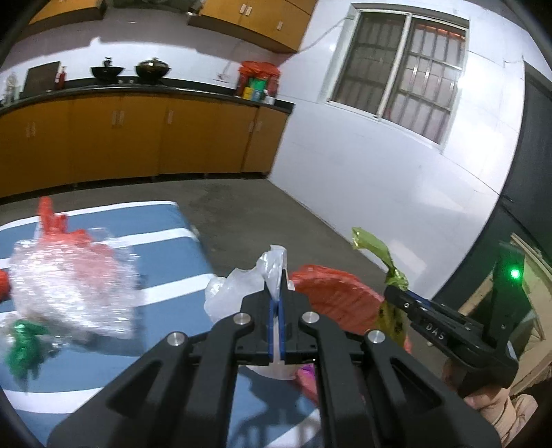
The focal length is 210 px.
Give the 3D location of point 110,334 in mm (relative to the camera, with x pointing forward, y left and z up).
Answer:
(153, 177, -118)

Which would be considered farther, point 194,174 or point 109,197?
point 194,174

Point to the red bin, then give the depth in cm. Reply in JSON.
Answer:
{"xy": [335, 296], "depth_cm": 42.9}

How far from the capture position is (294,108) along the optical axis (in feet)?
6.016

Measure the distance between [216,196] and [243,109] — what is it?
780mm

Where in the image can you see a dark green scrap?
(24, 345)

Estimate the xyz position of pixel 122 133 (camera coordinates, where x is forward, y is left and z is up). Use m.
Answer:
(1.093, 1.066, 0.643)

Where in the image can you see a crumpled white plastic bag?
(242, 286)

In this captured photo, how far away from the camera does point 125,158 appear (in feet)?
3.986

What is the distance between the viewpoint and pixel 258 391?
18.8 centimetres

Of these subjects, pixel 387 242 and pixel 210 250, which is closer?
pixel 210 250

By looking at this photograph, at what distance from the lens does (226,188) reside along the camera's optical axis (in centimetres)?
177.6

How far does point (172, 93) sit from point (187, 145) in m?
0.446

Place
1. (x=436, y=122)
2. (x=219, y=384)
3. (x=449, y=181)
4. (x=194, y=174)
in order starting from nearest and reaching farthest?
(x=219, y=384), (x=449, y=181), (x=436, y=122), (x=194, y=174)

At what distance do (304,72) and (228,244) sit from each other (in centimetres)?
175.5

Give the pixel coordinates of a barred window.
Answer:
[400,72]

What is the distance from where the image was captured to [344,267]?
1319 millimetres

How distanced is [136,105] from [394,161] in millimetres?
1816

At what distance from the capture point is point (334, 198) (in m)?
1.673

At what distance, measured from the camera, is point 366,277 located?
4.194 feet

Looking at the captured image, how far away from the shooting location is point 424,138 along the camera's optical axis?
107.5cm
